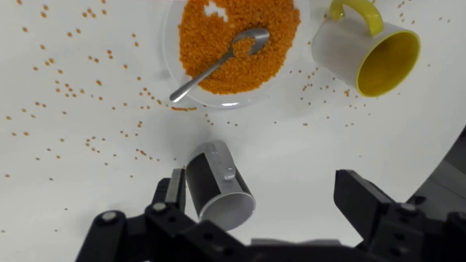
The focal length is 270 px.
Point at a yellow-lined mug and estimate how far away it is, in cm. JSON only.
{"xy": [347, 50], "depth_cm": 32.5}
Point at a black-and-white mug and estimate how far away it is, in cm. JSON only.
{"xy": [213, 181], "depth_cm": 39.0}
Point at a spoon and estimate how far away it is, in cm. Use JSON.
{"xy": [222, 61], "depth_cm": 34.5}
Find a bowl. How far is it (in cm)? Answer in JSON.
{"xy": [171, 44], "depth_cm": 32.0}
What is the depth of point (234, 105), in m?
0.385
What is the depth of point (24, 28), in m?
0.278
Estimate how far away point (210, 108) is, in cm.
39.8
